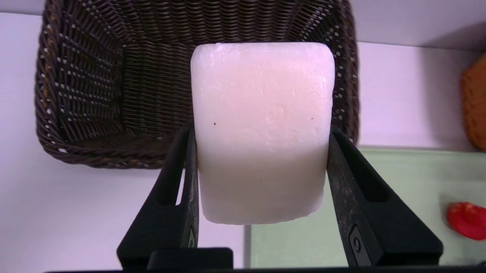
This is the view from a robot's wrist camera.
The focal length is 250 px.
(1) To grasp the white soap bar, what opening width is needed (centimeters)? Number only.
Solution: 6.3
(2) The dark basket or the white soap bar: which one is farther away from the camera?
Solution: dark basket
